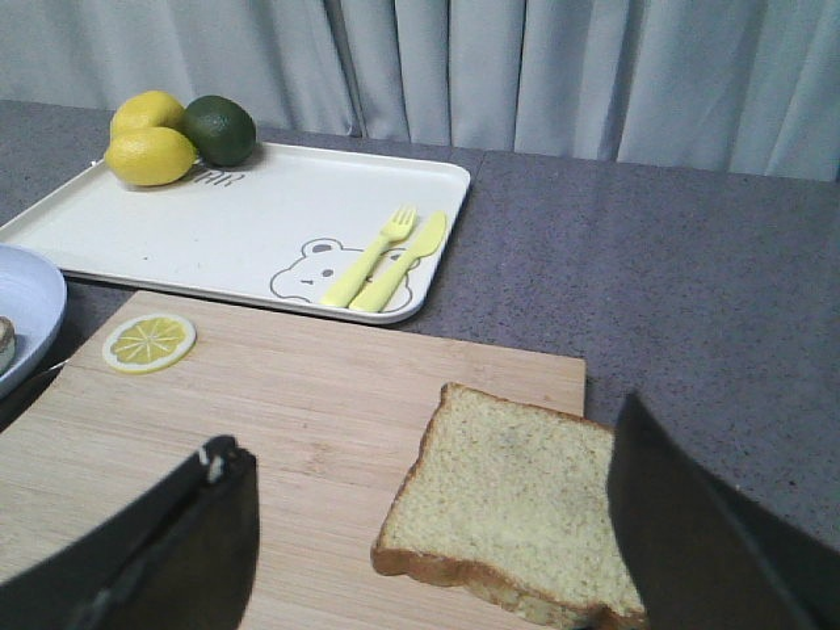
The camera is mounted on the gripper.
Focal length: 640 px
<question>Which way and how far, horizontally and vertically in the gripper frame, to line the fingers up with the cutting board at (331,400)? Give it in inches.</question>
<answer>2.2 in left and 5.0 in down</answer>
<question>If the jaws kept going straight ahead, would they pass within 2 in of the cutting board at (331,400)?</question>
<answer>nope</answer>
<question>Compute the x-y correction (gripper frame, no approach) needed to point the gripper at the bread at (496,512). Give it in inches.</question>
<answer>1.4 in right and 5.4 in down</answer>
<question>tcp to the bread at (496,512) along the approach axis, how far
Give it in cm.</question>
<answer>16.1 cm</answer>
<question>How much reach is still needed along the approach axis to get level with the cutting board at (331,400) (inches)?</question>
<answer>9.9 in</answer>
